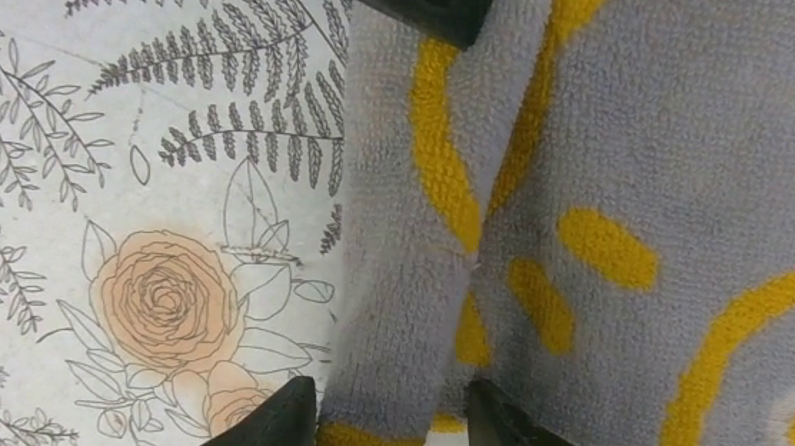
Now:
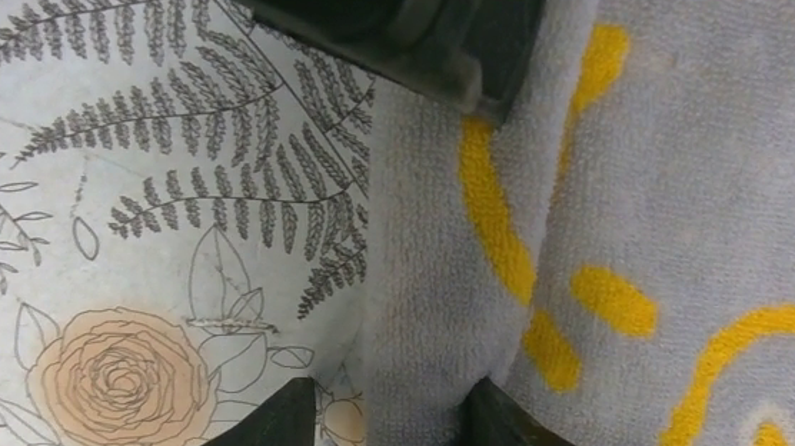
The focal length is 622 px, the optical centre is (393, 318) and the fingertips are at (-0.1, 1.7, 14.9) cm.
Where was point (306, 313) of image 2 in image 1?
[328, 248]
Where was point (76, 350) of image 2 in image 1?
[129, 267]
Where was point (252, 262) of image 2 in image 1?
[280, 194]
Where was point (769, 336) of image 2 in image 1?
out of view
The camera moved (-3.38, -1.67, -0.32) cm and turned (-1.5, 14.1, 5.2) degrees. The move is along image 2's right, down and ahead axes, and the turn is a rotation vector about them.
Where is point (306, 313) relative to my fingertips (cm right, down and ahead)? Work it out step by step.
Match in image 1: (328, 248)
Lens distortion: small
With the camera's turn undone = (328, 248) rotated by (1.5, -14.1, -5.2) degrees = (158, 241)
Parallax in x = 158 - 306 = -148 px
Pixels from centre = 158 - 393 = -235 px
Depth = (focal length · move right - pixels from centre · move ahead) / parallax = (622 · (-3.38) - (-235) · (-0.32)) / (-148) = (-2102.36 - 75.2) / (-148) = -2177.56 / (-148) = 14.7 cm
Right of the camera = (x - centre x) · depth / focal length = (306 - 393) · 14.7 / 622 = -2.1 cm
Down from the camera = (y - centre y) · depth / focal length = (313 - 318) · 14.7 / 622 = -0.1 cm
From the fingertips = (right, down, depth) - fingertips = (-2.1, -0.1, 14.7) - (-0.1, 1.7, 14.9) = (-2.0, -1.8, -0.2) cm
Would the fingertips close on that exact spot? maybe
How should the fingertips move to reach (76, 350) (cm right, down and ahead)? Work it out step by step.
Match in image 1: (129, 267)
Lens distortion: small
With the camera's turn undone = (129, 267) rotated by (1.5, -14.1, -5.2) degrees = (-83, 277)
Parallax in x = -83 - 76 = -159 px
Pixels from centre = -83 - 393 = -476 px
Depth = (focal length · move right - pixels from centre · move ahead) / parallax = (622 · (-3.38) - (-476) · (-0.32)) / (-159) = (-2102.36 - 152.32) / (-159) = -2254.68 / (-159) = 14.2 cm
Right of the camera = (x - centre x) · depth / focal length = (76 - 393) · 14.2 / 622 = -7.2 cm
Down from the camera = (y - centre y) · depth / focal length = (350 - 318) · 14.2 / 622 = 0.7 cm
From the fingertips = (right, down, depth) - fingertips = (-7.2, 0.7, 14.2) - (-0.1, 1.7, 14.9) = (-7.1, -1.0, -0.7) cm
Would the fingertips close on that exact spot? no
